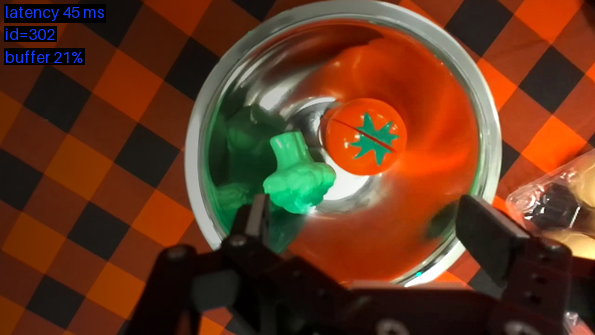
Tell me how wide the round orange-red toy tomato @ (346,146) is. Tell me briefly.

About 5.7cm.

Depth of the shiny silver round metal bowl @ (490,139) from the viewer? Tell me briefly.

The shiny silver round metal bowl @ (490,139) sits about 20.1cm away.

